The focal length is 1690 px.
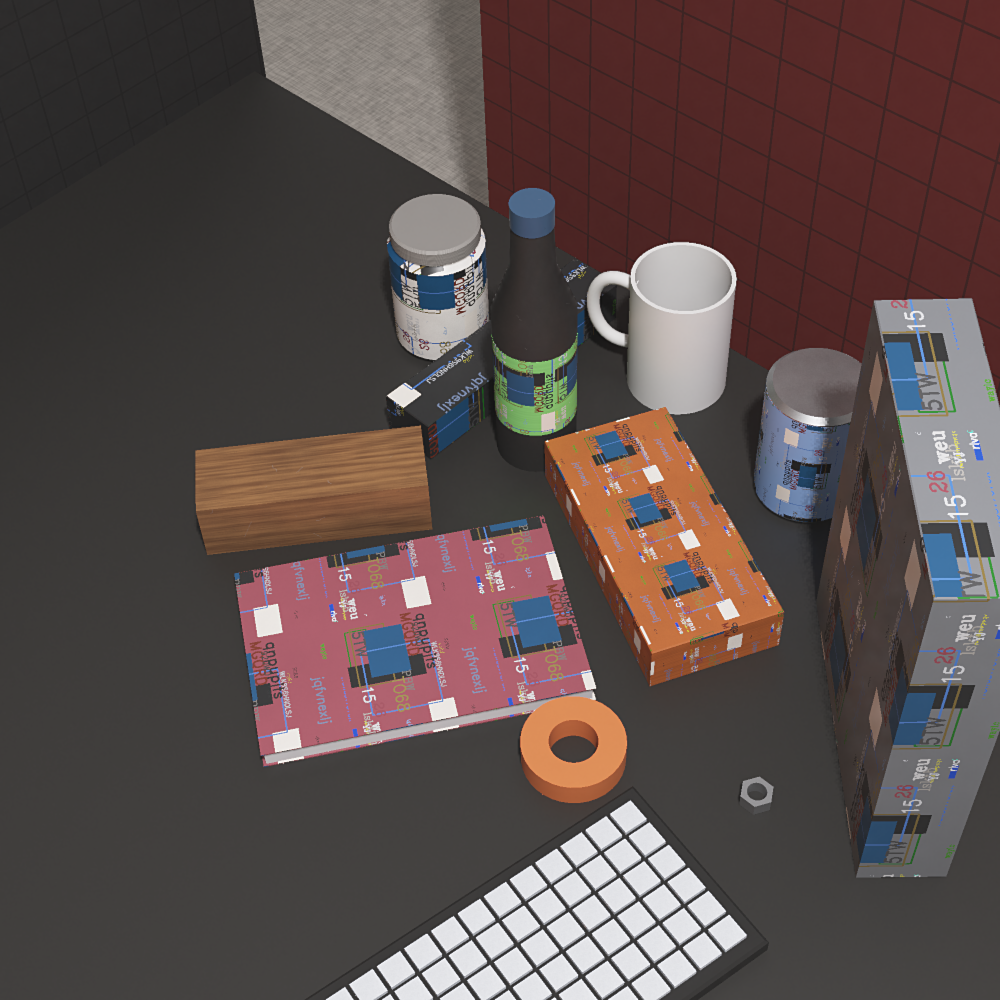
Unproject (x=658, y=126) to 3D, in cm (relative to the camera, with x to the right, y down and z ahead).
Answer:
(16.2, -38.3, 172.8)

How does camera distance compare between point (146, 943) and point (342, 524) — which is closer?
point (146, 943)

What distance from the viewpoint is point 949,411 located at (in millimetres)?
888

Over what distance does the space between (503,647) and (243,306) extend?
0.41 metres

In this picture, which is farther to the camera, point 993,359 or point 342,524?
point 993,359

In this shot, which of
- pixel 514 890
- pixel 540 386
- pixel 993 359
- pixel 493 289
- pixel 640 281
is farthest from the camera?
pixel 993 359

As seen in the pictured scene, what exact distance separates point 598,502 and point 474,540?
92 mm

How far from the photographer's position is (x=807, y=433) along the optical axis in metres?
1.13

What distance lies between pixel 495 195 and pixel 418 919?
3.807ft

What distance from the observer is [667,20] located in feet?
5.34

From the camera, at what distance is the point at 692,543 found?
1.15 metres

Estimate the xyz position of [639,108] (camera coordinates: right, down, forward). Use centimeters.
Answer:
(14.3, -40.2, 173.2)

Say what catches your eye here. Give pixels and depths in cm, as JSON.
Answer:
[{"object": "mug", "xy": [668, 340], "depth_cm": 122.3}, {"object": "block", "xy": [312, 490], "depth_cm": 117.8}]

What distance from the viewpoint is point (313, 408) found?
1.30 m

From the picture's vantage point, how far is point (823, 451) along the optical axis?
45.09 inches

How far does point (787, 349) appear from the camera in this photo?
179.6 cm

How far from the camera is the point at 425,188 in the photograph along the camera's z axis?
1.46 m

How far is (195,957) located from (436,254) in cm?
52.6
